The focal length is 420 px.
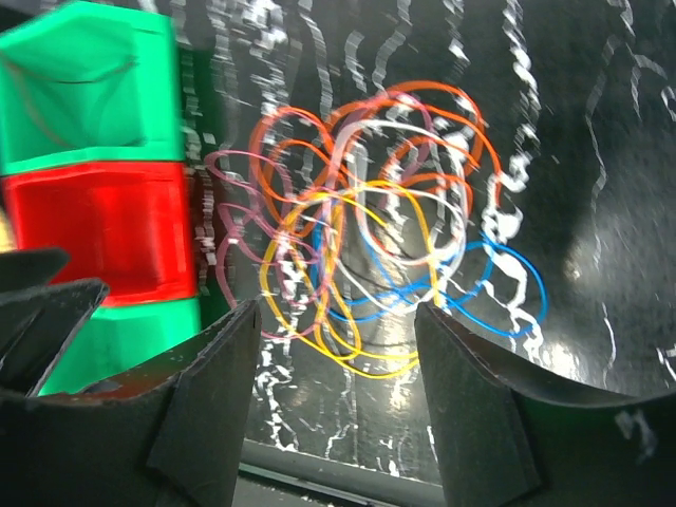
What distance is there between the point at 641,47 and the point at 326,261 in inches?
9.51

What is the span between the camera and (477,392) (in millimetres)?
81

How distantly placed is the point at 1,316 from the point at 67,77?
325 mm

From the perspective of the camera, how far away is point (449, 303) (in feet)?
0.970

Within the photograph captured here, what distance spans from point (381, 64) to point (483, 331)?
0.202 m

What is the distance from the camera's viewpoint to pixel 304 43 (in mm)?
321

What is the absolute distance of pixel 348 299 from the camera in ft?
1.089

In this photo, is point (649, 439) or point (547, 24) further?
point (547, 24)

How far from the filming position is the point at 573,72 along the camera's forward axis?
244 millimetres

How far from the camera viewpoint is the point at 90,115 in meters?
0.439

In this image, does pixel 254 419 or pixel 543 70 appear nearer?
pixel 543 70

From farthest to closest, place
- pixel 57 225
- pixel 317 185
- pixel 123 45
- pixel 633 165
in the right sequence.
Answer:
pixel 57 225 > pixel 123 45 > pixel 317 185 > pixel 633 165

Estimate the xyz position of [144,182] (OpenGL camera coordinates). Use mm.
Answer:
(-197, 75, -409)

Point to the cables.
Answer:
[369,212]

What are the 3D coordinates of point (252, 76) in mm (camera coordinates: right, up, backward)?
(-75, 153, -346)

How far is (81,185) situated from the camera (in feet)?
1.359

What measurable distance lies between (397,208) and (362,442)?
0.195 metres

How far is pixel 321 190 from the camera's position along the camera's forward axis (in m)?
0.330
